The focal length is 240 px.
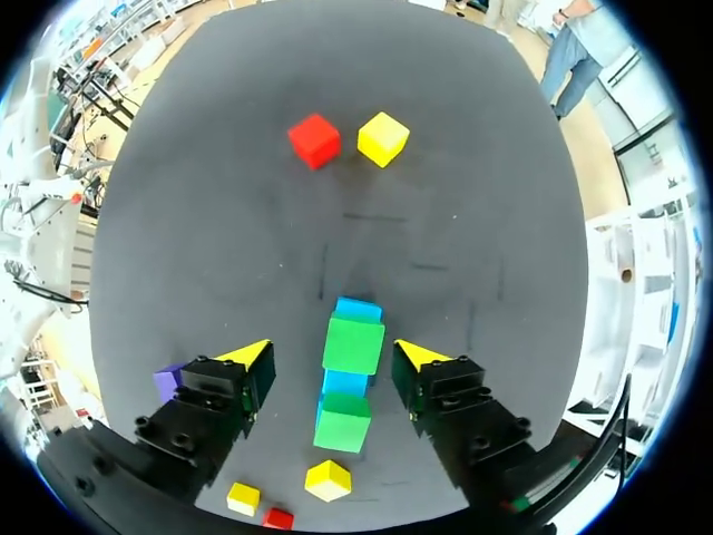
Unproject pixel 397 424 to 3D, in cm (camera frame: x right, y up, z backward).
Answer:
(4.8, -14.5, -16.7)

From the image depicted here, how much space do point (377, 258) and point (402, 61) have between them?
24.8cm

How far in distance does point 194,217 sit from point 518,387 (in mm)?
367

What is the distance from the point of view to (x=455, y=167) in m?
0.191

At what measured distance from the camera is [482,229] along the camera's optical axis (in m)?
0.185

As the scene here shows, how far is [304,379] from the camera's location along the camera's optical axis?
0.173 meters

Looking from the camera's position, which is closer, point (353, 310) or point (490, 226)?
point (353, 310)

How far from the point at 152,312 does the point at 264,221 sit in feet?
0.511

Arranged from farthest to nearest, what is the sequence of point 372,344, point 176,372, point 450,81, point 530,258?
point 450,81 → point 530,258 → point 176,372 → point 372,344

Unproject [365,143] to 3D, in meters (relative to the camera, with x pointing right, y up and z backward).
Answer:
(0.019, 0.096, -0.176)

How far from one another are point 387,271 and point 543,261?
0.175 meters

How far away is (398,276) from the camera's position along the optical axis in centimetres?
18.1

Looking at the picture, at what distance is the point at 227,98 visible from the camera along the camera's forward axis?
20.3cm

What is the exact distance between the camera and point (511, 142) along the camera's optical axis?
0.195 metres

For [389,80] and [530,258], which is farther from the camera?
[389,80]

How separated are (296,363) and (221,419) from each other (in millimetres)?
127

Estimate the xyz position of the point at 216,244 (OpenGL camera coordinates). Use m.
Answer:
(-0.110, 0.014, -0.185)

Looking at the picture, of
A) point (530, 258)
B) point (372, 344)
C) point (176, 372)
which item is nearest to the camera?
point (372, 344)

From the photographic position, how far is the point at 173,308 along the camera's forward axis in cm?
17.9

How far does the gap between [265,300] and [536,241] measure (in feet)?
0.877

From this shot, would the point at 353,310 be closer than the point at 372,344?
No

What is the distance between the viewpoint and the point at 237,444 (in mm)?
164

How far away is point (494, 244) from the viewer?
0.183 meters
